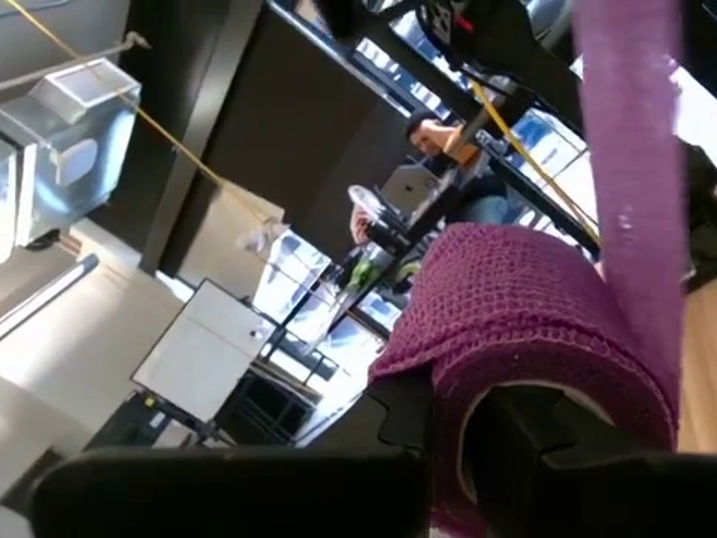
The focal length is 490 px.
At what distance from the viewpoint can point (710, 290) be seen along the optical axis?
1.699 feet

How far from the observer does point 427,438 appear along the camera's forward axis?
0.063 m

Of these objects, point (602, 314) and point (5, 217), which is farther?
point (5, 217)

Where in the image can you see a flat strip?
(635, 165)

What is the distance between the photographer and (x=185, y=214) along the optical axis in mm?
4285

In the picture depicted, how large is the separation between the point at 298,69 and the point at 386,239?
164.5cm

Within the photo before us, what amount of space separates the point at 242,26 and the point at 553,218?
2.344 m

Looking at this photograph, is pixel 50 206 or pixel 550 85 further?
pixel 50 206

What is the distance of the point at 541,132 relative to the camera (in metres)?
2.708

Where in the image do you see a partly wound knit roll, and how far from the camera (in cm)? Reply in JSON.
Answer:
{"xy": [520, 313], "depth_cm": 8.3}

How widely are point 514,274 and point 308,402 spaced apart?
15.960 feet

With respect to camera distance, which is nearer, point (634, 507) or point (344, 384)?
point (634, 507)

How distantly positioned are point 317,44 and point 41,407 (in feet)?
11.314

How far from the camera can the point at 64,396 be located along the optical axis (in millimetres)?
3988

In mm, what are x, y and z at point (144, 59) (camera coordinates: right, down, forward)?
(-1508, -1484, 3532)

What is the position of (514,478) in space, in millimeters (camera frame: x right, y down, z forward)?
(22, 29, 64)

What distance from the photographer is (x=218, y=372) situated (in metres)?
4.425

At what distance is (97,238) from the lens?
179.40 inches

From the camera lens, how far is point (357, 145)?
346.1 centimetres
